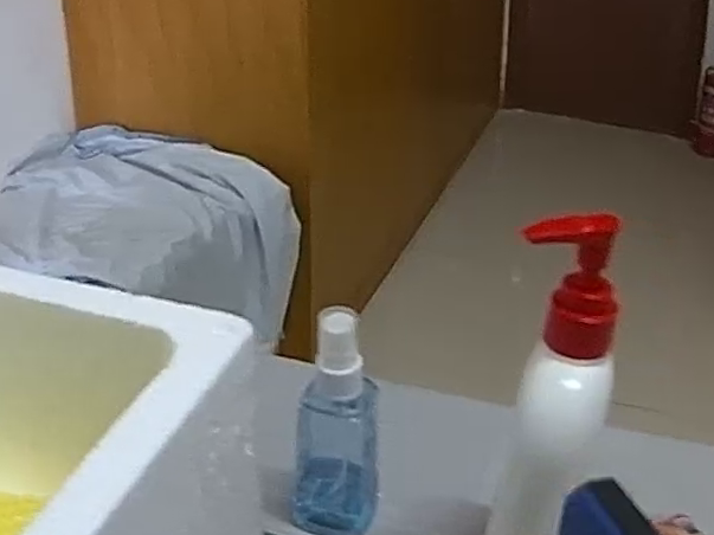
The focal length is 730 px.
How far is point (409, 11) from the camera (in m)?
1.856
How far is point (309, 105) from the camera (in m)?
1.366
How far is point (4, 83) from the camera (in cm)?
139.8
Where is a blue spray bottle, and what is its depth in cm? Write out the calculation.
Pixel: (333, 502)
Edges: (298, 420), (375, 426)
Span in the image = √((375 − 298)² + (426 − 420)²) = 77 px
Real span ≈ 3.7 cm
Depth = focal length × real span / span in the image = 730 × 3.7 / 77 = 35.1 cm
